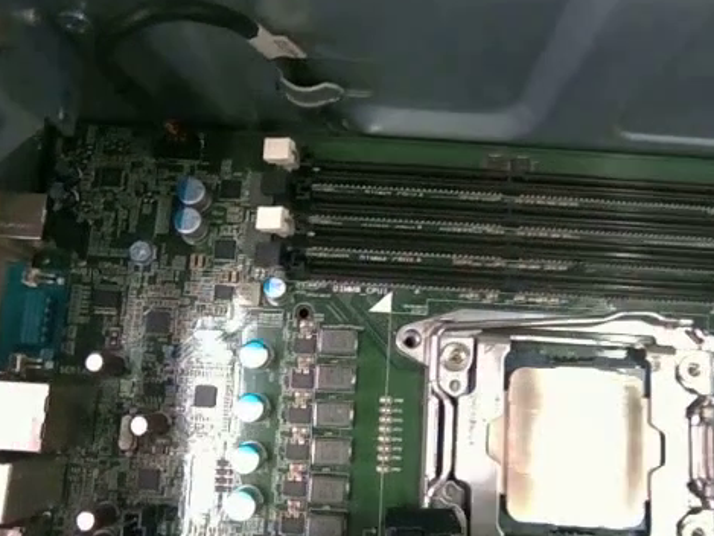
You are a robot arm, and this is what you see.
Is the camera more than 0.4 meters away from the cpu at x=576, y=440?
No.
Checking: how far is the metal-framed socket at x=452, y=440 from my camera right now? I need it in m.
0.169 meters.
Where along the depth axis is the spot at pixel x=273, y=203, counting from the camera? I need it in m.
0.184 meters.
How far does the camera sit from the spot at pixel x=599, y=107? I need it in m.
0.171 meters.
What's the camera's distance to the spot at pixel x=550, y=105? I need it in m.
0.173 meters.
